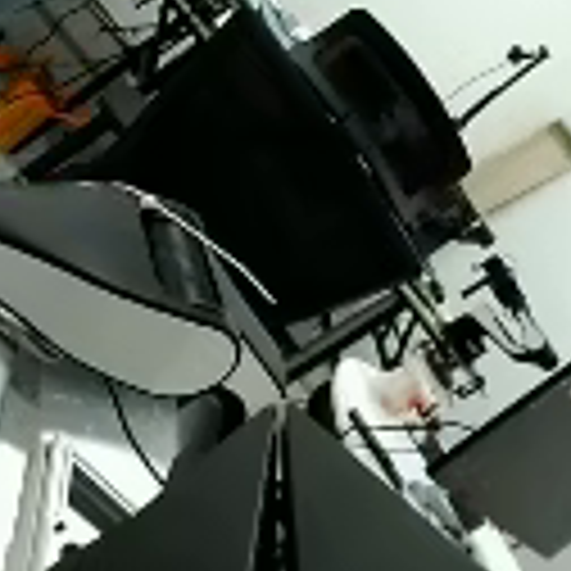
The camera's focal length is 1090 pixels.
3D distance between the surface at column 15, row 373 and the surface at column 541, row 541: 149.5 centimeters.
the surface at column 469, row 541 camera depth: 215.3 centimeters.
range to the surface at column 396, row 428: 201.6 centimeters.
farther object (the surface at column 541, row 541 | the surface at column 97, row 391): The surface at column 541, row 541.
